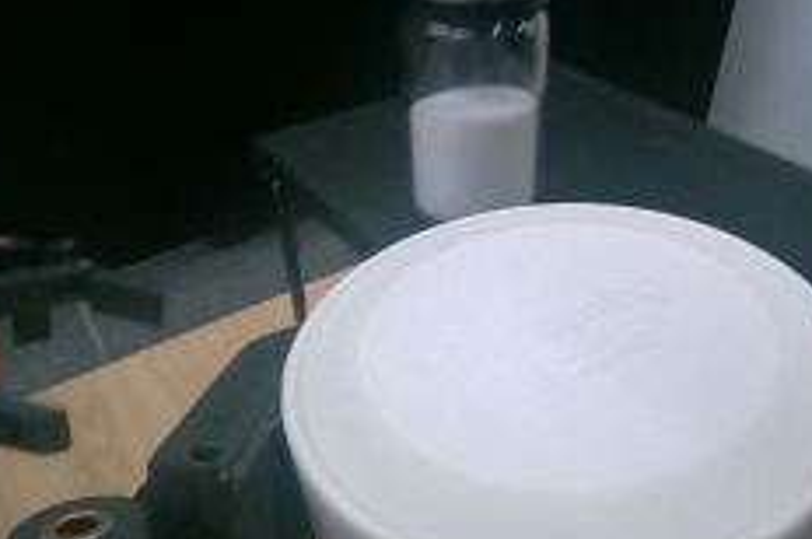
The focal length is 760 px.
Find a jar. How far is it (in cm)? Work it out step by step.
Pixel: (474, 75)
Endpoints: (407, 71), (544, 71)
Size in the image = 544 - 407 = 137 px
True size ≈ 4.4 cm
Distance = focal length · true size / size in the image = 760 · 4.4 / 137 = 24.4 cm
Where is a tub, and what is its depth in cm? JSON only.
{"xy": [575, 449], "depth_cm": 7.2}
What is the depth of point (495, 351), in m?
0.083
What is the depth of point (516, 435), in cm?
7.4
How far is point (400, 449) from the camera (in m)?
0.074
